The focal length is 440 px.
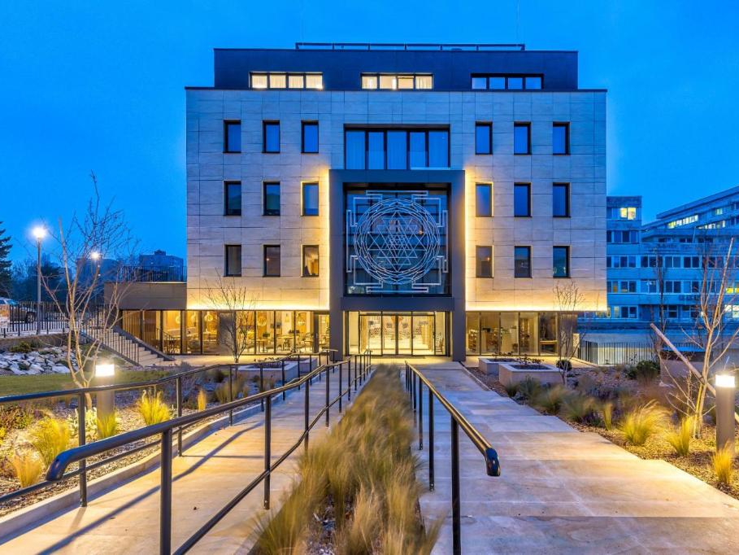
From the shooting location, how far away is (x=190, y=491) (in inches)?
189

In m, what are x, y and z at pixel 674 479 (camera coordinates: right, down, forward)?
(3.90, 2.59, 5.60)

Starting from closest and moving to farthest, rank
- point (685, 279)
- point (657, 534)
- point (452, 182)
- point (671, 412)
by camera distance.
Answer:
point (657, 534)
point (671, 412)
point (452, 182)
point (685, 279)

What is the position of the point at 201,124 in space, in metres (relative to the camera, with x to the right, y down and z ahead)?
(-9.34, -8.47, 24.74)

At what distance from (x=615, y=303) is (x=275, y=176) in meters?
48.0

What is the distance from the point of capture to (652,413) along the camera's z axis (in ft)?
25.4

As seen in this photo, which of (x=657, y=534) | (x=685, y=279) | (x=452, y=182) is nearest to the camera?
(x=657, y=534)

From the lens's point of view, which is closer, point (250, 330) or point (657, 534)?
point (657, 534)

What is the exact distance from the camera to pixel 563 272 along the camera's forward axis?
80.5ft

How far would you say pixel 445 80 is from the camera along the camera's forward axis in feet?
87.0

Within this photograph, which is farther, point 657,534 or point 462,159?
point 462,159

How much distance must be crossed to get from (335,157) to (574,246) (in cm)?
1416

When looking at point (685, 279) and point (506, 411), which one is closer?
point (506, 411)

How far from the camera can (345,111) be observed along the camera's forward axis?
80.7 ft

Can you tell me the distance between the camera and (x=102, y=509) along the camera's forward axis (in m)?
4.29

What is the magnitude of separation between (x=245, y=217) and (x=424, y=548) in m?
23.1

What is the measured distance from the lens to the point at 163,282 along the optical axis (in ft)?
84.3

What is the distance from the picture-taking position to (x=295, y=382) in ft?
18.7

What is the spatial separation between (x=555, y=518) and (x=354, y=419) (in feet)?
10.1

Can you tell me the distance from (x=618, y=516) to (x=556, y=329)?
21.5 m

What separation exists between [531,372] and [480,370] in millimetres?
4929

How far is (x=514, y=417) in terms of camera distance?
9.72m

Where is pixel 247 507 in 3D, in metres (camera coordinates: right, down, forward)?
(-1.21, 2.27, 4.41)
